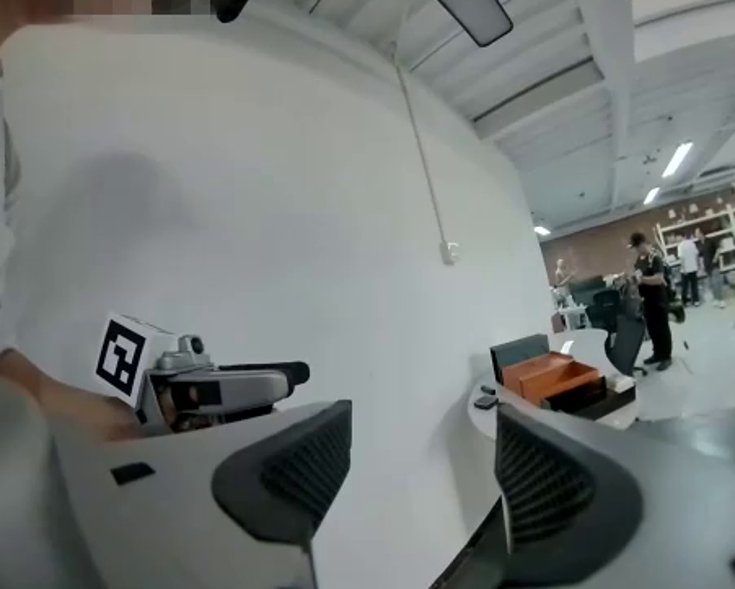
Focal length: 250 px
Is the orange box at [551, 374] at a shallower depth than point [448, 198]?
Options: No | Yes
Yes
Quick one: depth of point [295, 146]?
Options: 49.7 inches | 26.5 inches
26.5 inches
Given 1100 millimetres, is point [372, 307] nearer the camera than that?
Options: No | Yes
Yes
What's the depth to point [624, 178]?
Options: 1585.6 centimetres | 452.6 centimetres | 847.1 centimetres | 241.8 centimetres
241.8 centimetres
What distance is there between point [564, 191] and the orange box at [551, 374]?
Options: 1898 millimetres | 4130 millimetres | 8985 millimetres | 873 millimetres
4130 millimetres
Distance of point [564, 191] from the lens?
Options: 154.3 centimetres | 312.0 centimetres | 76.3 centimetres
312.0 centimetres
